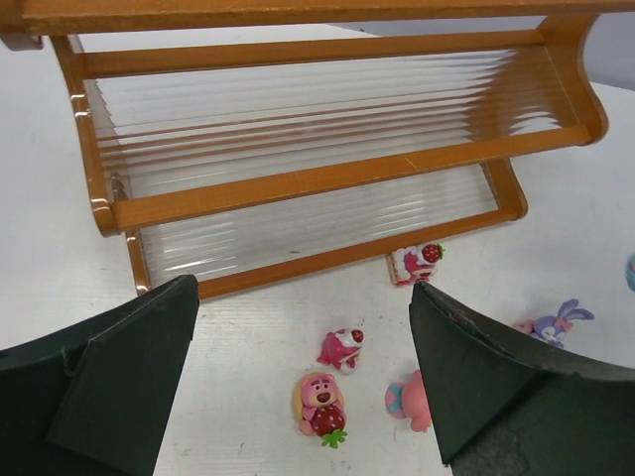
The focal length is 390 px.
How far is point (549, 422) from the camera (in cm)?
6.0
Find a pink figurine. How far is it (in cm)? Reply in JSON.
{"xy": [342, 344], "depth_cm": 38.3}
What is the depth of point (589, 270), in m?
0.561
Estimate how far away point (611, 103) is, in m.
0.687
